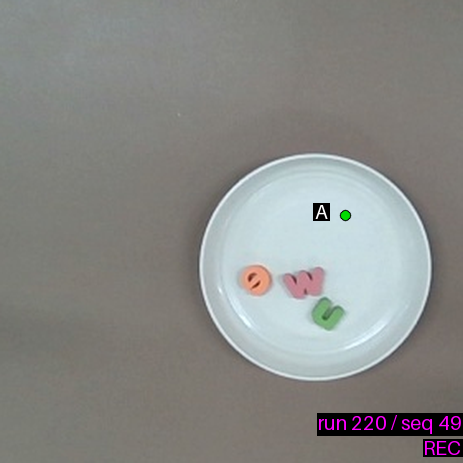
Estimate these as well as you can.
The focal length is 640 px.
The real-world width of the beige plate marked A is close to 20.0 cm.
